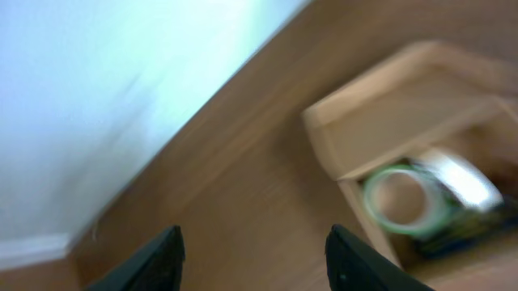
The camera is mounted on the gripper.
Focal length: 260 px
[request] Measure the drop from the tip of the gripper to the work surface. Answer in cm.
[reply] 35.1 cm
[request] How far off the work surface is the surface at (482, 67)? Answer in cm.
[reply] 0.0 cm
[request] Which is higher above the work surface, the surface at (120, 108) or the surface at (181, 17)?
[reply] The surface at (181, 17)
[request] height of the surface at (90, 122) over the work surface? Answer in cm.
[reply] 17.6 cm
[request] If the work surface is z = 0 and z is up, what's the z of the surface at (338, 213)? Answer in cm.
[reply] 0.0 cm
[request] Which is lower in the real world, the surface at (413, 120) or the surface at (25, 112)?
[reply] The surface at (413, 120)
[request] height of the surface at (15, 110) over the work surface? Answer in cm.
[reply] 27.4 cm
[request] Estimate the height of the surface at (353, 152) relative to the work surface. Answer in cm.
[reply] 6.8 cm
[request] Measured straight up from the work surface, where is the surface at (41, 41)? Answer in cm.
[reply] 29.6 cm
